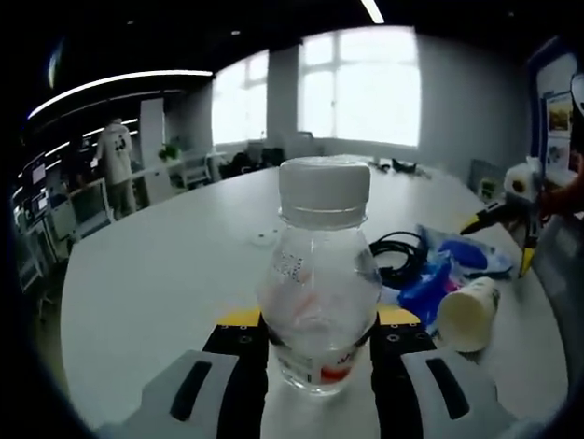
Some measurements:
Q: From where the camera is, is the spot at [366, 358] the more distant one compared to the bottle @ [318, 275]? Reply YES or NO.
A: YES
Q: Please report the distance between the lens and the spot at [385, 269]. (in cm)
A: 24.7 centimetres
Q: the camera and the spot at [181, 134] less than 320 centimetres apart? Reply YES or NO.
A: NO
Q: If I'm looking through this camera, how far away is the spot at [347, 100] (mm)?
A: 2183 millimetres
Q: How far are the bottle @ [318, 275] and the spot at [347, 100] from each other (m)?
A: 2.727 metres
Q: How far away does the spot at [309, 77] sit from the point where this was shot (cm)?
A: 233.0 centimetres
